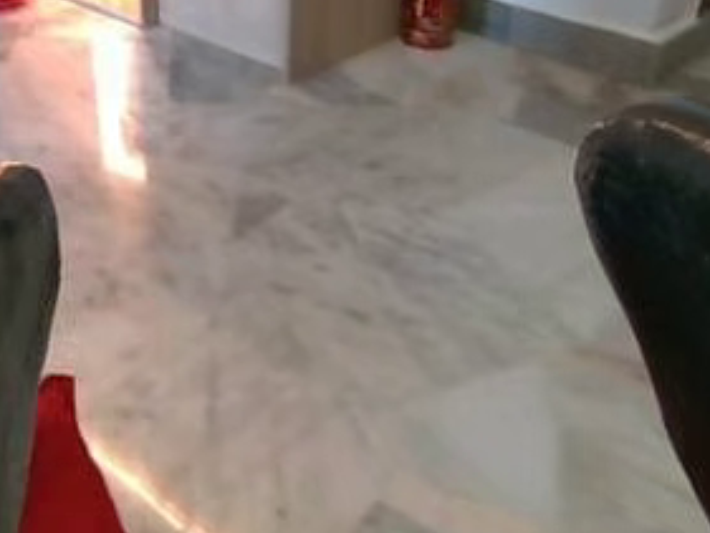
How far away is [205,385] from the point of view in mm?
1098

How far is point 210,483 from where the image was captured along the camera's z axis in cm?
98.7

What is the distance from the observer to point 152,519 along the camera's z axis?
945 mm

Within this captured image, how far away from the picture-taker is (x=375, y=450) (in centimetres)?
104.3

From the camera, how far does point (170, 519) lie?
37.28 inches

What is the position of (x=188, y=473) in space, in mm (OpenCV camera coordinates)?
(-167, 205, 993)

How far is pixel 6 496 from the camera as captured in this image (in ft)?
0.250

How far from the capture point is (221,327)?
46.30 inches

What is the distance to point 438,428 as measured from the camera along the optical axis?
42.43 inches

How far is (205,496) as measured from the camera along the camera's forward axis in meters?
0.973
